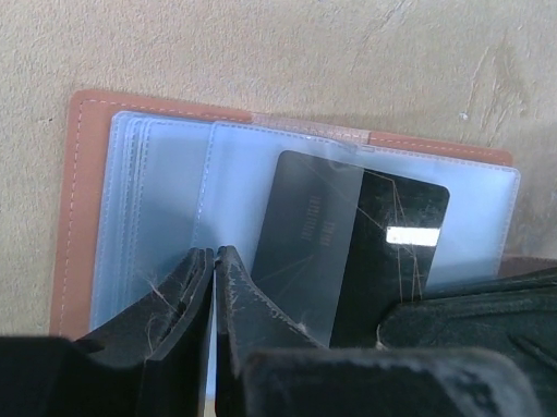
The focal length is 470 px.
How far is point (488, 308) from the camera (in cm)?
13.4
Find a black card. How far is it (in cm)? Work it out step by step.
Position in the image: (350, 215)
Endpoints: (261, 235), (426, 275)
Apparent size = √((426 − 261)² + (275 − 235)²) = 170 px
Physical size ≈ 5.8 cm
Depth = focal length × physical size ÷ apparent size = 470 × 5.8 ÷ 170 = 16.0 cm
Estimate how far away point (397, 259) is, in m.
0.16
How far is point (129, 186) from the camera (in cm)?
14.6
